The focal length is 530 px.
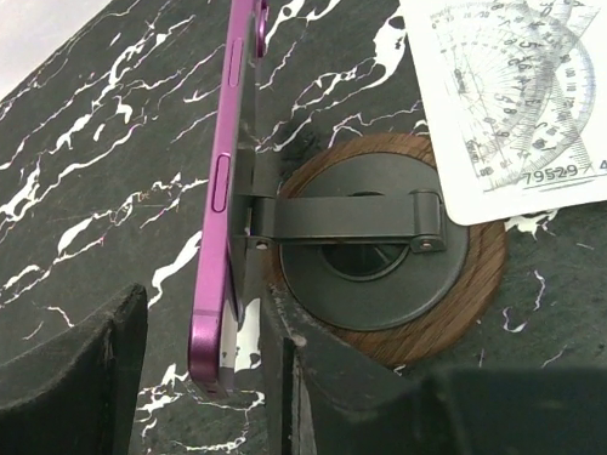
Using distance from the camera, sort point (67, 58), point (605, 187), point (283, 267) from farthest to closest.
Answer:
point (67, 58) → point (283, 267) → point (605, 187)

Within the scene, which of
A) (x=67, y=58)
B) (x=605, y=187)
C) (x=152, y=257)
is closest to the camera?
(x=605, y=187)

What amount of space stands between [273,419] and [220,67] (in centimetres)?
21.6

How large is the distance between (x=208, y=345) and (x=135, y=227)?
155 millimetres

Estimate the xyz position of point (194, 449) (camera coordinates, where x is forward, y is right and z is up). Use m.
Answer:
(0.208, -0.044, -0.090)

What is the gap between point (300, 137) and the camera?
0.803 feet

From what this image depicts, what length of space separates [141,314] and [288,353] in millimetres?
57

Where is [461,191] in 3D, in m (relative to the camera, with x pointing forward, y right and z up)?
(0.199, 0.056, 0.013)

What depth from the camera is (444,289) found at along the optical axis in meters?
0.189

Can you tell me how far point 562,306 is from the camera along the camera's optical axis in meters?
0.184

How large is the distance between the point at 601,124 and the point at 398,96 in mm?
75

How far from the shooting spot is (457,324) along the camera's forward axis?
0.613 feet

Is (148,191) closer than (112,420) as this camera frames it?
No

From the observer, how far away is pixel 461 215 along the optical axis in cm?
19.5

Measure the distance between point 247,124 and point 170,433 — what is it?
0.135m

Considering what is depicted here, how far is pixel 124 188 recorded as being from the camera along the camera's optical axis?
275mm

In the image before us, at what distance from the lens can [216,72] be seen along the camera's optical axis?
28.0cm

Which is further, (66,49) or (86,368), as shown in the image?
(66,49)

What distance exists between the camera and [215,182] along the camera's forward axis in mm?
141

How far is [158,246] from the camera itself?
253mm

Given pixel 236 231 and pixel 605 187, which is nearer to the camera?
pixel 236 231

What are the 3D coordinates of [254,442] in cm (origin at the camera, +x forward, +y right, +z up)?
(20.1, -1.9, -8.3)

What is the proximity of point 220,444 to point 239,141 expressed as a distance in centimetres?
12.5
